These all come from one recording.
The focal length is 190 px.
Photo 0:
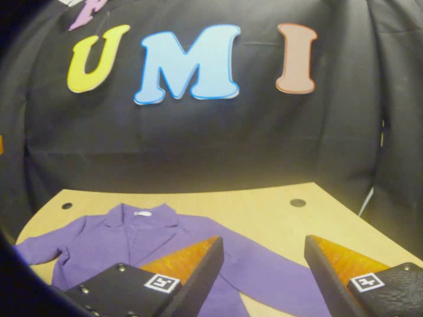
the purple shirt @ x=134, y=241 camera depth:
0.421 m
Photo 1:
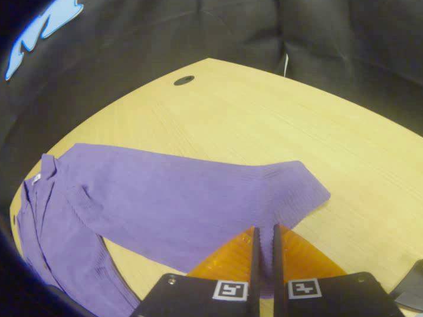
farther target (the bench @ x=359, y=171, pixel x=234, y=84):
pixel x=234, y=84
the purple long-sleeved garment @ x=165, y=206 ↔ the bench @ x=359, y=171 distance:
0.200 m
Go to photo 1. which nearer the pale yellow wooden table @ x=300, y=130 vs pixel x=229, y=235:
pixel x=229, y=235
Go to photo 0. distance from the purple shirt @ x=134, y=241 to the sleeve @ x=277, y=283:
0.353 m
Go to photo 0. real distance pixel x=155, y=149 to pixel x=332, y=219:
0.615 m
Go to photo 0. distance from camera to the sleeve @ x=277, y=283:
0.265 m
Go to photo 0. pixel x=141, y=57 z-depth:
0.566 m
